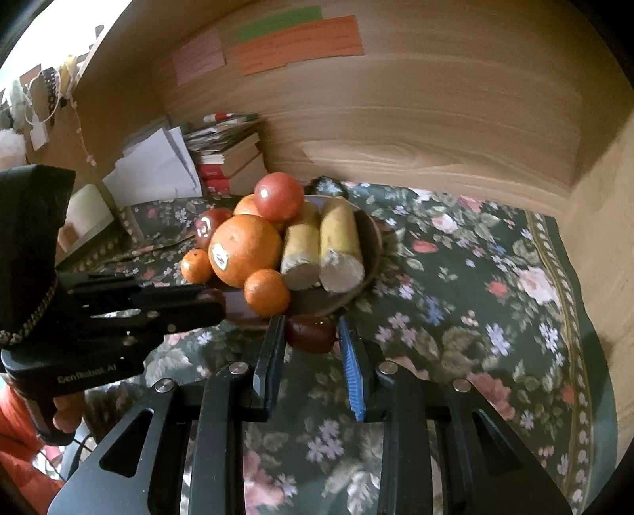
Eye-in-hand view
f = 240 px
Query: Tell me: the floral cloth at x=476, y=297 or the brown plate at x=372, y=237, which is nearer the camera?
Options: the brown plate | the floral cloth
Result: the floral cloth
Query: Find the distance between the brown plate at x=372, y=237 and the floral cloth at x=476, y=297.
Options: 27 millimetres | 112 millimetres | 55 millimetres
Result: 112 millimetres
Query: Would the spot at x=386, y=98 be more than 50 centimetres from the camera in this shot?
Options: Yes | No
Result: No
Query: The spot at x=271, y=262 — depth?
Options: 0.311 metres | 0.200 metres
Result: 0.200 metres
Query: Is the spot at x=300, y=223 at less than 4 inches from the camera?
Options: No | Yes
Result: No
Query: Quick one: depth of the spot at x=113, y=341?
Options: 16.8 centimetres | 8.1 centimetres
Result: 8.1 centimetres
